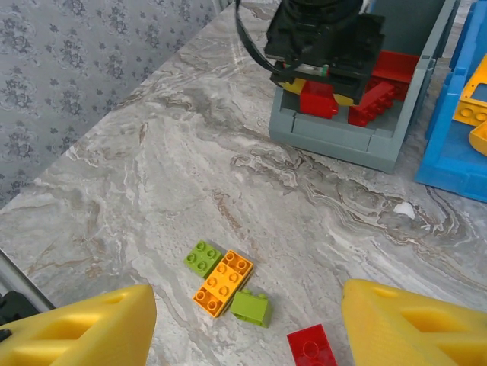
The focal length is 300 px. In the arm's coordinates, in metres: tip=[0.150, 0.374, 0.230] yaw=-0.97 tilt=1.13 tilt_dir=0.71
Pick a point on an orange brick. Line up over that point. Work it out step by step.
Orange brick: pixel (223, 282)
Going straight down, the gripper lands: below the image
Error right in the image ≈ -0.072 m
Error up in the image ≈ 0.079 m
Image right, in the arm's axes = (cos(yaw), sin(yaw)) = (cos(-0.97), sin(-0.97)) = (0.565, -0.825)
Image up, in the arm's axes = (-sin(yaw), cos(yaw)) = (0.825, 0.565)
Move = error right × image right + error up × image up = -0.072 × (0.565, -0.825) + 0.079 × (0.825, 0.565) = (0.024, 0.104) m
New position = tip + move = (0.150, 0.374) + (0.024, 0.104) = (0.174, 0.478) m
Distance to move = √(0.024² + 0.104²) = 0.107 m
Lined up before the move (within 0.02 m)? 0.107 ≥ 0.02, so no
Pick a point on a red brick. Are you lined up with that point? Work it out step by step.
Red brick: pixel (312, 347)
Going straight down, the gripper lands: below the image
Error right in the image ≈ 0.008 m
Error up in the image ≈ 0.017 m
Image right, in the arm's axes = (cos(yaw), sin(yaw)) = (cos(-0.97), sin(-0.97)) = (0.565, -0.825)
Image up, in the arm's axes = (-sin(yaw), cos(yaw)) = (0.825, 0.565)
Move = error right × image right + error up × image up = 0.008 × (0.565, -0.825) + 0.017 × (0.825, 0.565) = (0.019, 0.003) m
New position = tip + move = (0.150, 0.374) + (0.019, 0.003) = (0.169, 0.377) m
Distance to move = √(0.019² + 0.003²) = 0.019 m
Lined up (within 0.02 m)? 0.019 < 0.02, so yes
